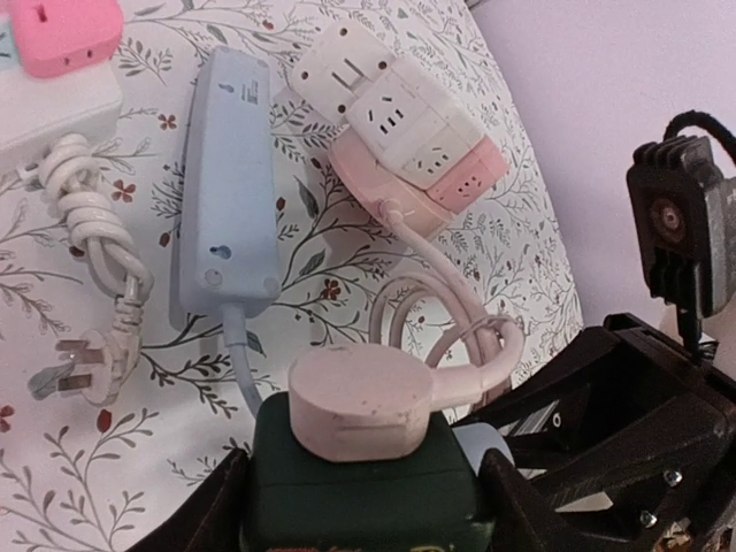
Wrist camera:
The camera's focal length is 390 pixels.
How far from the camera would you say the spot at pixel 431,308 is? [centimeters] In camera coordinates, the spot at pixel 431,308 has a depth of 33.0 centimeters.
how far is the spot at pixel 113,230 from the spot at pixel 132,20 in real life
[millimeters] The 3D distance between the spot at pixel 132,20 and the spot at pixel 113,230 comes to 167 millimeters.
